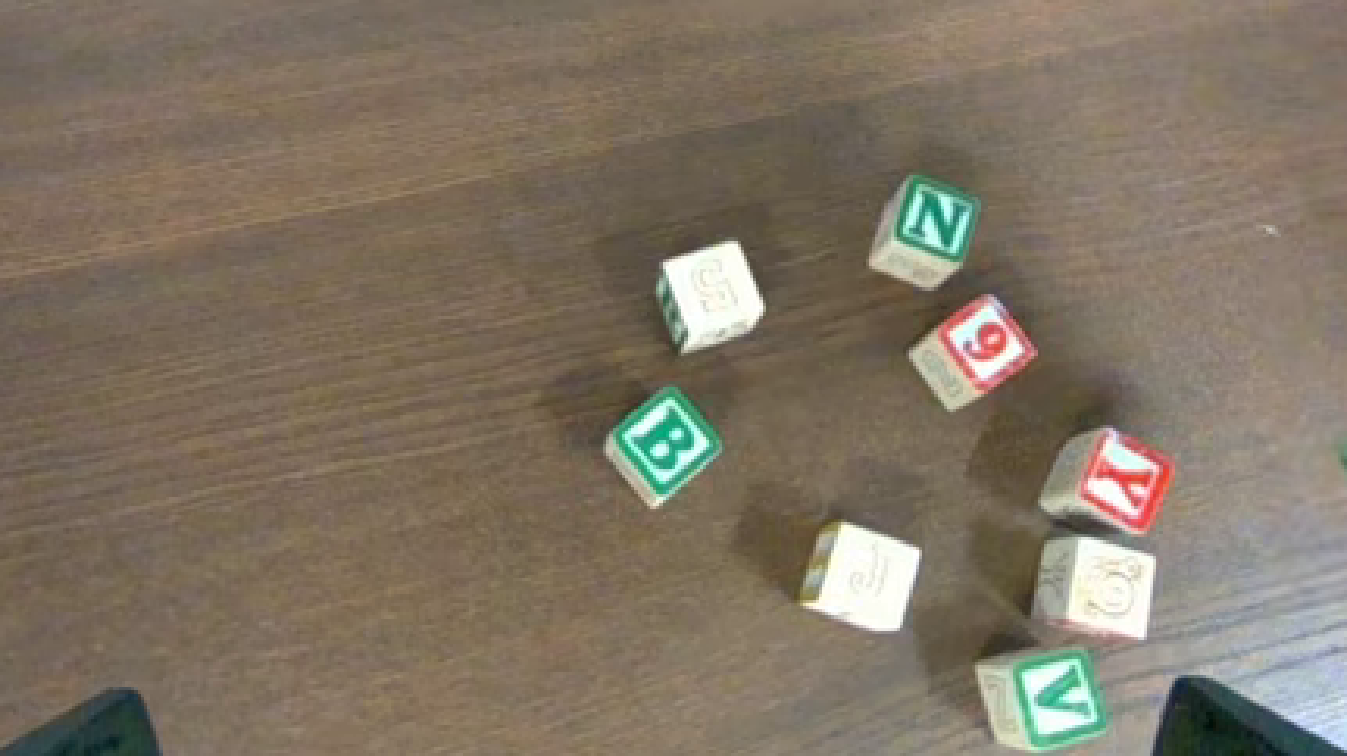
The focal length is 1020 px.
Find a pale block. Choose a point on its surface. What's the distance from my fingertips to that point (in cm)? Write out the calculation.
Where the fingertips would meet: at (657, 741), depth ≈ 9.5 cm
Pale block: at (867, 563), depth ≈ 35.9 cm
Ahead = object depth - fingertip depth = 35.9 - 9.5 = 26.4 cm
Right of the fingertips ≈ 7.1 cm
Down from the fingertips ≈ 3.0 cm
Total distance = √(ahead² + right² + down²) = √(26.4² + 7.1² + 3.0²) = 27.5 cm
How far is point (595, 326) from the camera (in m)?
0.403
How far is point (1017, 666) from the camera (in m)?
0.355
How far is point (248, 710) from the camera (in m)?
0.353
